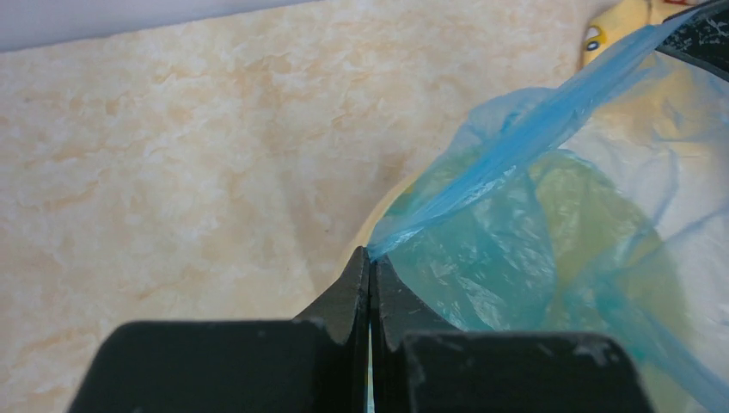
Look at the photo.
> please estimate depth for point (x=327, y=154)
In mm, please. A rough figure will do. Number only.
470
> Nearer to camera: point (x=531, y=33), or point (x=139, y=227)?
point (x=139, y=227)
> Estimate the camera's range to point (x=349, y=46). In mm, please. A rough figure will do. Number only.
501
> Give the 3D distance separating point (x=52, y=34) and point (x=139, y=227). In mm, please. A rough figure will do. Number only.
243
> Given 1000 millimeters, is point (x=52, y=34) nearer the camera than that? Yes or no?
yes
